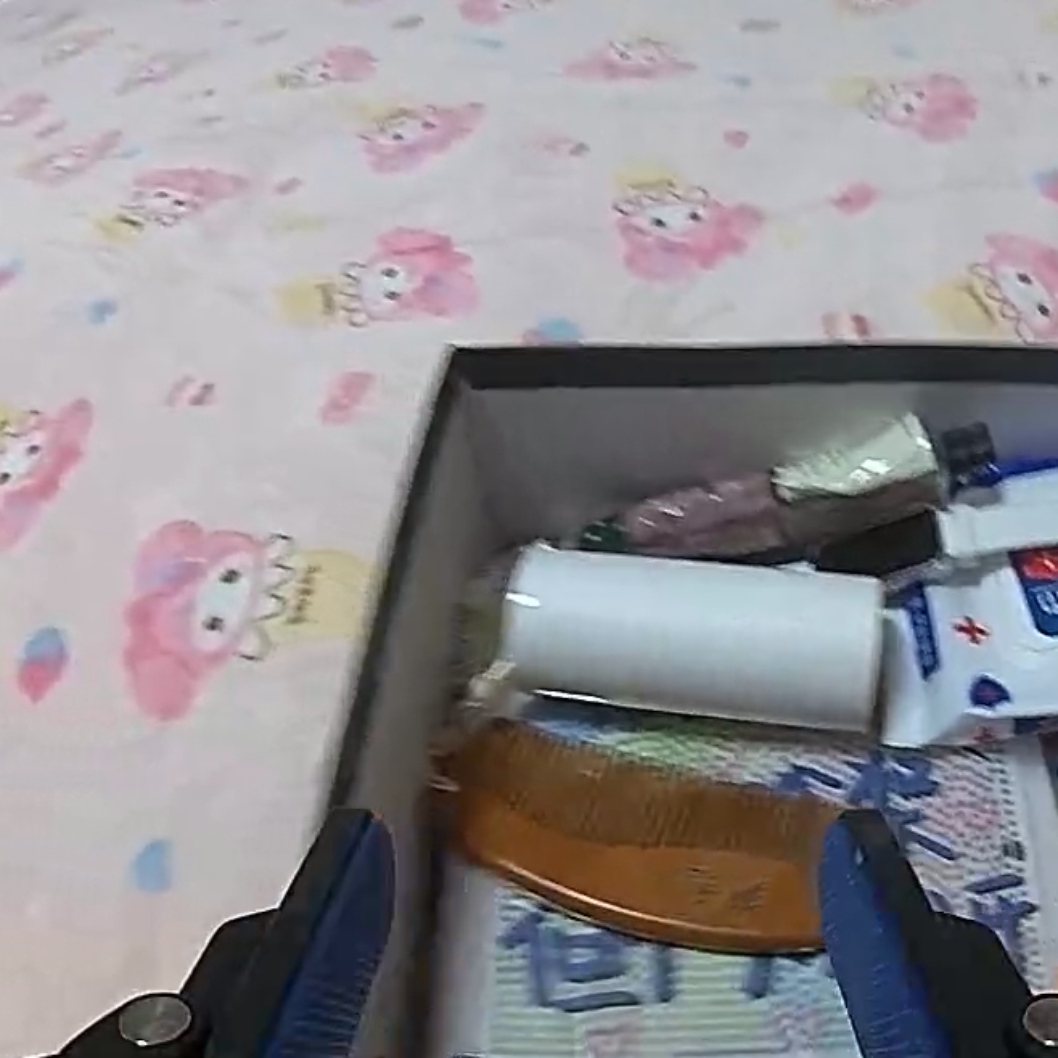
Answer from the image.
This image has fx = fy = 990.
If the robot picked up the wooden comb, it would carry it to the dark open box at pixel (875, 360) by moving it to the right in the frame.
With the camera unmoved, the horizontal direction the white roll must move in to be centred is left.
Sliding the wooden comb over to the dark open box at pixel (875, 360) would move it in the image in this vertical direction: up.
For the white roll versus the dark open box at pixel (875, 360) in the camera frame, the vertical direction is down.
